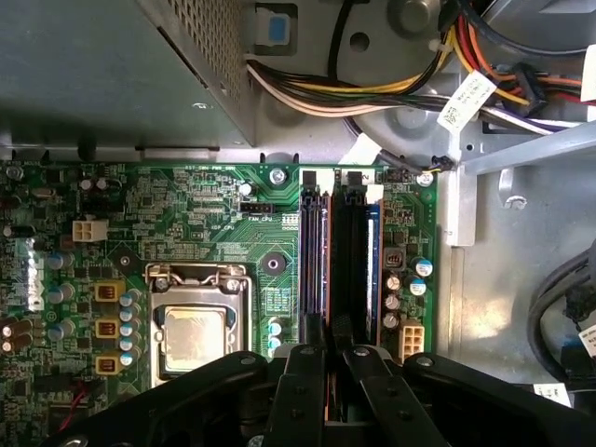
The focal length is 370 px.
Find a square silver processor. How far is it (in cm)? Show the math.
Pixel: (193, 330)
Edge pixels: (164, 339), (225, 339)
Apparent span = 225 − 164 = 61 px
True span ≈ 3.1 cm
Depth = focal length × true span ÷ apparent span = 370 × 3.1 ÷ 61 = 18.8 cm
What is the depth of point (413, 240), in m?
0.182
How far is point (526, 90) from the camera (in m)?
0.161
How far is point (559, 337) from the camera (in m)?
0.198
